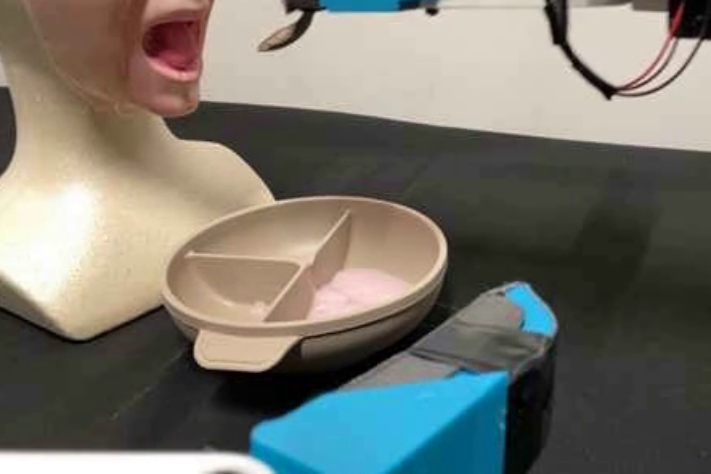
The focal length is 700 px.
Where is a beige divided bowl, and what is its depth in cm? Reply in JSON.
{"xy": [241, 285], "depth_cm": 44.2}
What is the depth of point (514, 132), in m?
0.733
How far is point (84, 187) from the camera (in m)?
0.458
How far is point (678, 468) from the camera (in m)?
0.326
